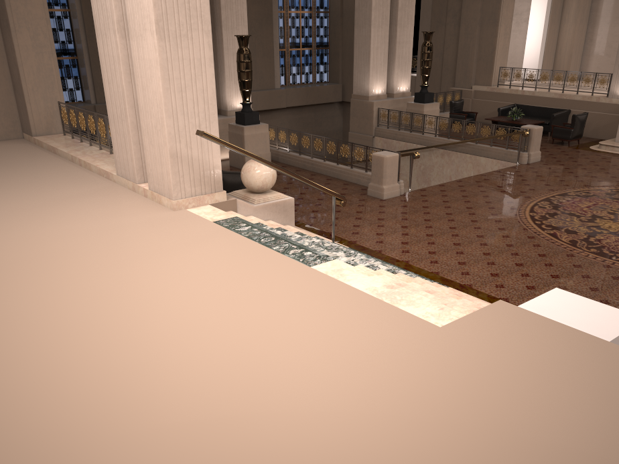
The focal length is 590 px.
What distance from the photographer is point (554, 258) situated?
330 inches

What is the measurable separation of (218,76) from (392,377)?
12348mm

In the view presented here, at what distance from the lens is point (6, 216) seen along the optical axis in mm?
7135

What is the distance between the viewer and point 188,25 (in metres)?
6.90

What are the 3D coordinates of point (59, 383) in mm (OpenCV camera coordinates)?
(-1602, 966, 3707)

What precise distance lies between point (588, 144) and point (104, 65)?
1326 cm

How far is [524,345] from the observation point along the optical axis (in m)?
4.12

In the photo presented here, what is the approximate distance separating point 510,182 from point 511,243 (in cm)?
389

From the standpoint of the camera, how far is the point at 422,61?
16.9 m

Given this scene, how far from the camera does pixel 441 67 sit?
21493 mm

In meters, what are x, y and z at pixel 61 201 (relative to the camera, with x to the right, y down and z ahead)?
(-3.19, -0.38, 7.73)

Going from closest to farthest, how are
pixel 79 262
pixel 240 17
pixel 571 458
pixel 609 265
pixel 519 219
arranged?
pixel 571 458, pixel 79 262, pixel 609 265, pixel 519 219, pixel 240 17

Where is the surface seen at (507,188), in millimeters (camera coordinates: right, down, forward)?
(3988, -866, 12030)

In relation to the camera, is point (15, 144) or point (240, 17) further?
point (240, 17)

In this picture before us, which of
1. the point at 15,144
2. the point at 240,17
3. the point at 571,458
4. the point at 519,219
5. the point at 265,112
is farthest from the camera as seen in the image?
the point at 265,112

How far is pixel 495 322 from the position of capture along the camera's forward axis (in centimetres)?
446

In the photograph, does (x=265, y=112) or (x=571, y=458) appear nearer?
(x=571, y=458)

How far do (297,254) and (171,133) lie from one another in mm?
2350

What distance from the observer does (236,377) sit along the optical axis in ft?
12.3

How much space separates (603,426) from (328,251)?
3.55 m

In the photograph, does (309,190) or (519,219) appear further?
(309,190)

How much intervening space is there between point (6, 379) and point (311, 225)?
652cm

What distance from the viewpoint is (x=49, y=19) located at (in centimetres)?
1130
